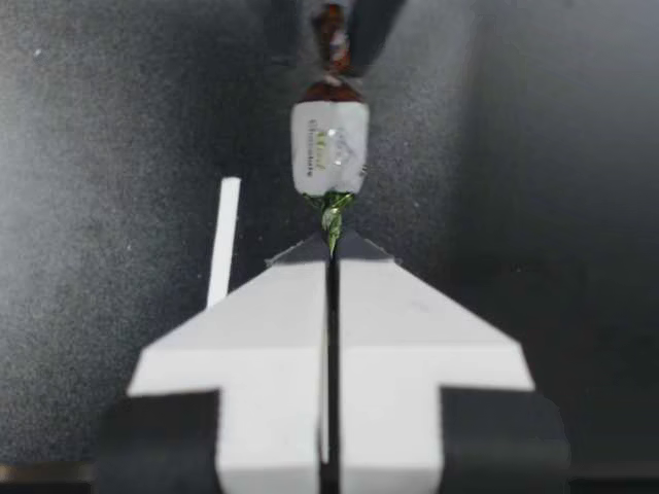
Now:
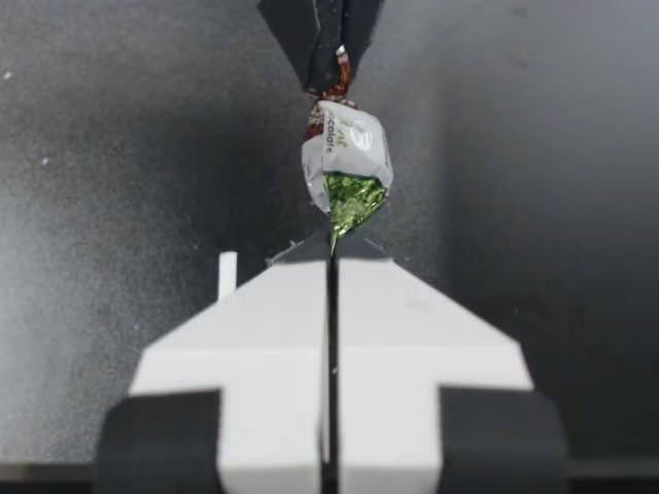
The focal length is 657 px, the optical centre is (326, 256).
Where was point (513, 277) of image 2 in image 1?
[519, 234]
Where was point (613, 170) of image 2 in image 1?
[639, 131]
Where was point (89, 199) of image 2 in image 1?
[84, 101]
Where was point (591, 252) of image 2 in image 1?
[601, 217]
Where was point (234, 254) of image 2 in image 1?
[237, 182]
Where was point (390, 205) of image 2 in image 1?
[406, 144]
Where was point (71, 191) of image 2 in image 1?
[65, 91]
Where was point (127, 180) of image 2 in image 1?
[127, 85]
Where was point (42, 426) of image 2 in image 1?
[27, 340]
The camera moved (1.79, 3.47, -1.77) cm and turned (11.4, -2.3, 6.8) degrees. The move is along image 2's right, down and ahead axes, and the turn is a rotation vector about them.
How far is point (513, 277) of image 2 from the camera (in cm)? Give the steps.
Match in image 1: (519, 234)
Lens distortion: small
Corrected for the turn = (519, 234) rotated by (-11.4, 2.3, -6.8) degrees = (554, 341)
Disparity in y = 341 - 277 = 64 px
Pixels from centre = 341 - 256 = 85 px
Depth = (focal length * move down - pixels from centre * move ahead) / disparity = (657 * 3.47 - 85 * (-1.77)) / 64 = (2279.79 - (-150.45)) / 64 = 2430.24 / 64 = 38.0 cm
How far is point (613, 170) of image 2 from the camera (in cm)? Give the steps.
Match in image 1: (639, 131)
Lens distortion: small
Corrected for the turn = (639, 131) rotated by (-11.4, 2.3, -6.8) degrees = (655, 224)
Disparity in y = 224 - 170 = 54 px
Pixels from centre = 224 - 256 = -32 px
Depth = (focal length * move down - pixels from centre * move ahead) / disparity = (657 * 3.47 - (-32) * (-1.77)) / 54 = (2279.79 - 56.64) / 54 = 2223.15 / 54 = 41.2 cm
